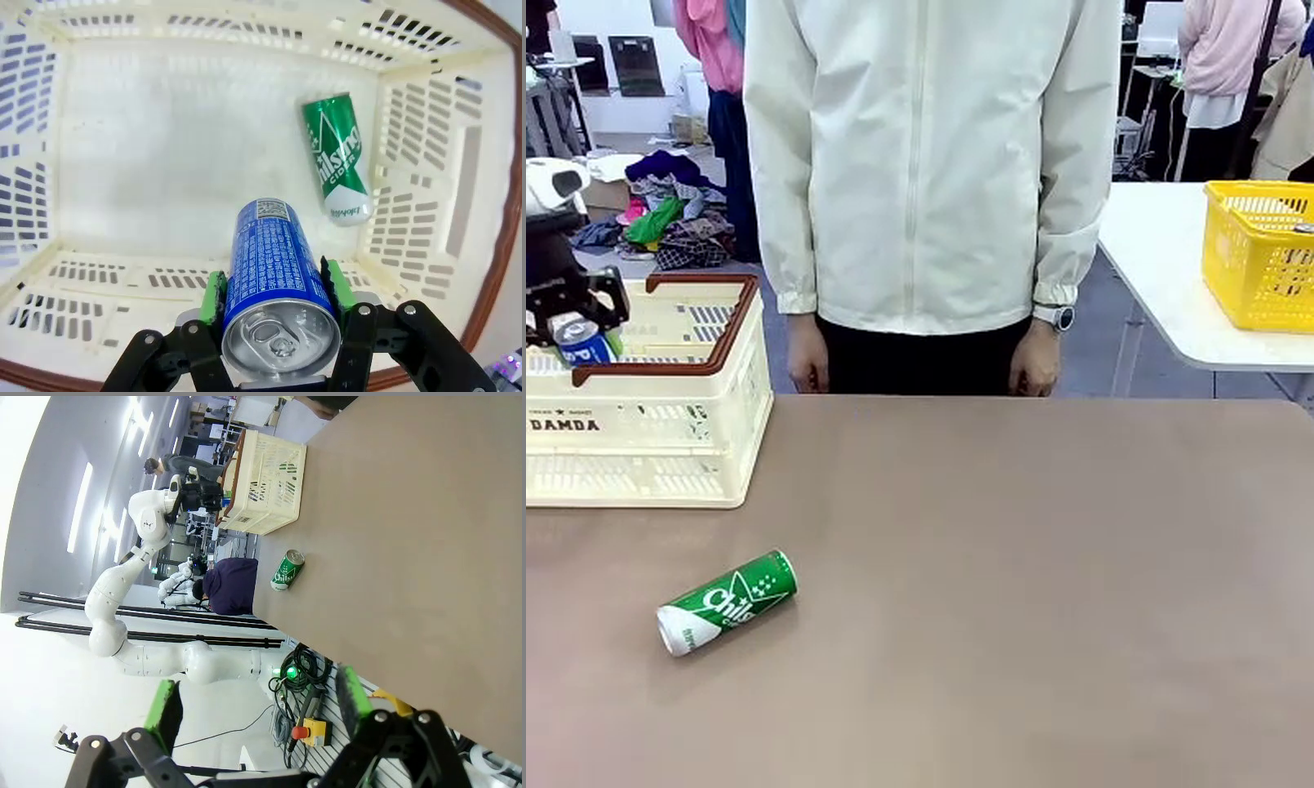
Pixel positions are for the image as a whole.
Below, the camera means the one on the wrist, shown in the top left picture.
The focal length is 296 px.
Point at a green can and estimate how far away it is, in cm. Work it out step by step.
Pixel: (338, 159)
Edges: (324, 98), (354, 222)
Apparent size = sqrt((354 - 324)^2 + (222 - 98)^2) = 128 px
Real size ≈ 12.7 cm
Depth = focal length * real size / apparent size = 296 * 12.7 / 128 = 29.4 cm
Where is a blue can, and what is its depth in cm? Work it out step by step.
Pixel: (273, 252)
Edges: (228, 285), (326, 293)
Apparent size = sqrt((326 - 228)^2 + (293 - 285)^2) = 98 px
Real size ≈ 4.6 cm
Depth = focal length * real size / apparent size = 296 * 4.6 / 98 = 13.9 cm
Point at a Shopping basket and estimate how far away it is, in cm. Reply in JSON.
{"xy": [425, 205], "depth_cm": 24.3}
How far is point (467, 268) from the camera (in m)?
0.183
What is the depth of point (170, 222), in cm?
30.7
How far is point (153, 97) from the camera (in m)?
0.277
